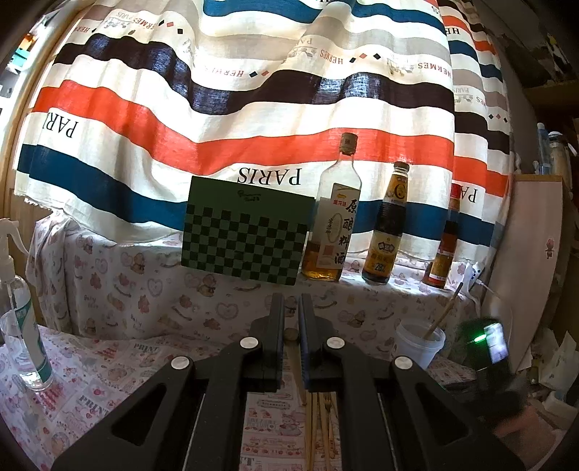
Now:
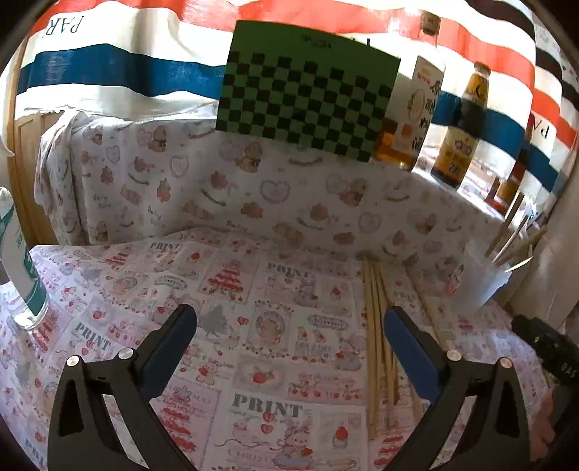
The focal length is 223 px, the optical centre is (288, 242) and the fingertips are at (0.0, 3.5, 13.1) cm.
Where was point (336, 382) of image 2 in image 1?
[280, 443]
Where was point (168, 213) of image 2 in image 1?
[147, 322]
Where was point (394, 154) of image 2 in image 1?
[320, 270]
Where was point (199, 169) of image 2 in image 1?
[170, 292]
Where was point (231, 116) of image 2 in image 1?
[191, 256]
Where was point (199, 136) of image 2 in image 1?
[169, 266]
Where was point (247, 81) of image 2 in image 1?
[201, 230]
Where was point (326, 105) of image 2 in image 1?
[258, 246]
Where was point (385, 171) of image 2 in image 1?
[312, 287]
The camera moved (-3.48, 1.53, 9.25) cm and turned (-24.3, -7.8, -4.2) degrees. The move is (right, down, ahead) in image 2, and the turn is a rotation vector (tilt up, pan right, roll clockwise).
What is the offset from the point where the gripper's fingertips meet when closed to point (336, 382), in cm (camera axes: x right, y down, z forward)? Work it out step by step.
Match in image 1: (280, 443)
Lens distortion: too large to triangulate
Estimated depth ≈ 16.3 cm
Right of the camera ≈ 4.2 cm
Down from the camera ≈ 12.2 cm
From the fingertips = (right, down, depth) − fingertips = (4.2, 12.2, 16.3) − (0.0, 3.5, 13.1) = (4.2, 8.7, 3.2) cm
Would closing now pinch that exact spot? no
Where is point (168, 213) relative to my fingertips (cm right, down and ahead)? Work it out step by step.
Match in image 1: (147, 322)
Lens distortion: too large to triangulate
Estimated depth ≈ 28.2 cm
Right of the camera ≈ -17.0 cm
Down from the camera ≈ -4.0 cm
From the fingertips = (right, down, depth) − fingertips = (-17.0, -4.0, 28.2) − (0.0, 3.5, 13.1) = (-17.0, -7.5, 15.1) cm
Would closing now pinch that exact spot? no
